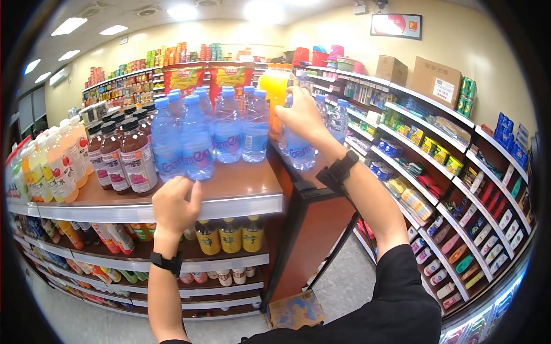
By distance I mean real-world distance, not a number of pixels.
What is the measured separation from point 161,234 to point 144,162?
0.491 feet

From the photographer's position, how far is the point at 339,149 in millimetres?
287

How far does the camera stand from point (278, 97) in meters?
0.546

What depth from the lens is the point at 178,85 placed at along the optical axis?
22.69 inches

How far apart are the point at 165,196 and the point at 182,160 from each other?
111 mm

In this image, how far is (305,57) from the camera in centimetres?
281.2

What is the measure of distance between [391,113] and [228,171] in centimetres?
170.1

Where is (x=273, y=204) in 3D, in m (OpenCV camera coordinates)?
(-0.001, 0.064, 0.391)

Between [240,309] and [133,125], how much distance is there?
1378mm

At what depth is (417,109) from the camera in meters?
1.207

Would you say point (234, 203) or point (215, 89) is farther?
point (215, 89)

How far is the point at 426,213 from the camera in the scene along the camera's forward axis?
1071mm

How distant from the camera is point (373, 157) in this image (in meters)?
1.751

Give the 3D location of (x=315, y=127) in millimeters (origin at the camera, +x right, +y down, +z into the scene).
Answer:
(75, -87, 301)

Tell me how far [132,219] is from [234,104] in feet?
1.229

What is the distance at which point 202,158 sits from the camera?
0.361 metres

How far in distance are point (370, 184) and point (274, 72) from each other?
55.9 cm

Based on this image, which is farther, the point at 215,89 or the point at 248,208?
the point at 215,89

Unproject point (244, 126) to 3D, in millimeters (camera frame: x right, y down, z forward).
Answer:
(-76, -128, 441)

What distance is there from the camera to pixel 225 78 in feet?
2.036
